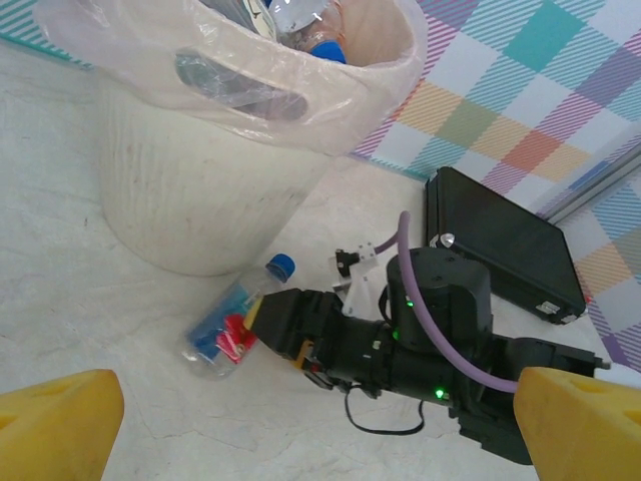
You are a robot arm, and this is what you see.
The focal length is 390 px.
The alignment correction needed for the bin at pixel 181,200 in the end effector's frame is 11.5 centimeters left and 4.4 centimeters down.
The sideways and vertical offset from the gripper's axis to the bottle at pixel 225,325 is 8.9 centimeters left and 17.4 centimeters down.
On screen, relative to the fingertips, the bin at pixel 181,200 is higher.
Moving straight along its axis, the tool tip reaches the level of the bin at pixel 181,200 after 25.1 centimeters.
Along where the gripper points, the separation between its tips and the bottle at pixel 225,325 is 24.7 centimeters.
